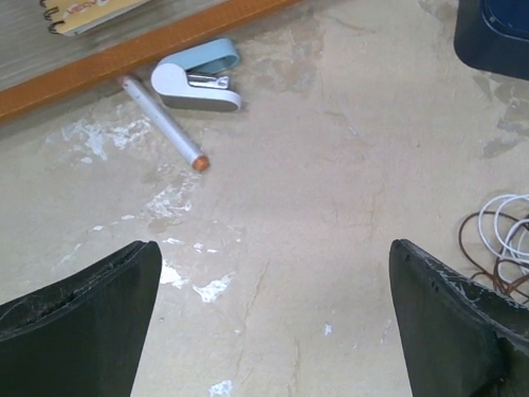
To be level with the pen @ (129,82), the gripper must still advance 205 millimeters.
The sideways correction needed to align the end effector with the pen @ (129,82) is 120 millimeters left.
